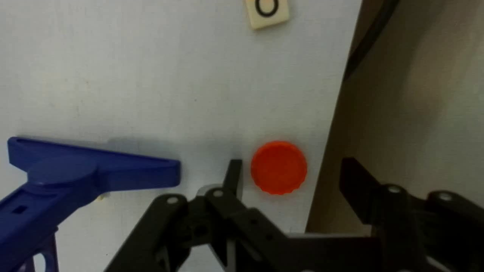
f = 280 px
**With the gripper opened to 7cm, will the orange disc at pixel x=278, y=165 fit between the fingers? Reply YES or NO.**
YES

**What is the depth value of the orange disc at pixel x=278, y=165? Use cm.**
16cm

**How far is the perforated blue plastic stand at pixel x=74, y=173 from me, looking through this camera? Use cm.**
13cm

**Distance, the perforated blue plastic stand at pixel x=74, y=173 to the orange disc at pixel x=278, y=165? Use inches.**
4in

